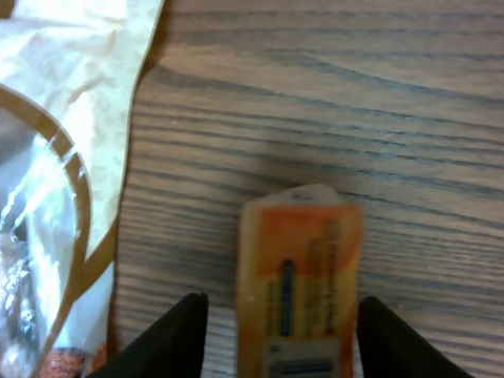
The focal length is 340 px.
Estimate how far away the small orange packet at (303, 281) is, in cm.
7.9
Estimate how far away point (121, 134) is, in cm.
12.0
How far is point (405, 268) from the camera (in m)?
0.116
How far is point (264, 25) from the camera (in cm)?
12.1
